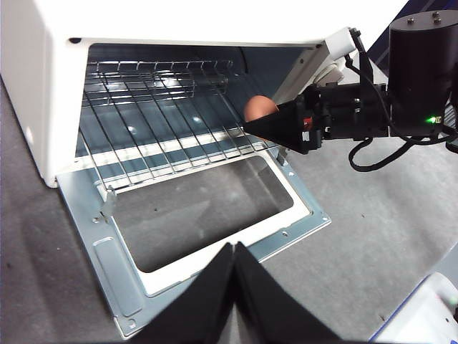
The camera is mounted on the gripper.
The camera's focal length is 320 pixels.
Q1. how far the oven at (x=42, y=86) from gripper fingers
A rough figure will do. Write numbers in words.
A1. One hundred ninety-six millimetres

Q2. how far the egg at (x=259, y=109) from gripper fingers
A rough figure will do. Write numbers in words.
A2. Two hundred ninety-seven millimetres

